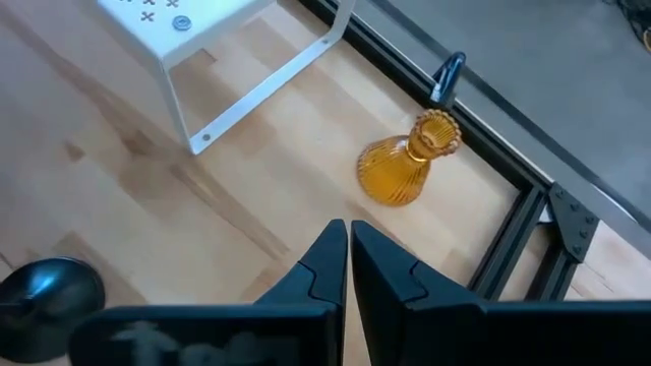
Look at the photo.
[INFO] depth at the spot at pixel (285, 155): 31.5 cm
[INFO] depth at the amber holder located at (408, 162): 28.7 cm
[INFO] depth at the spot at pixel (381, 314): 7.5 cm
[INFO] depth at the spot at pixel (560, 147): 155.4 cm
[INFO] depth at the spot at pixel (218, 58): 33.4 cm
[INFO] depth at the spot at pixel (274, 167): 30.8 cm
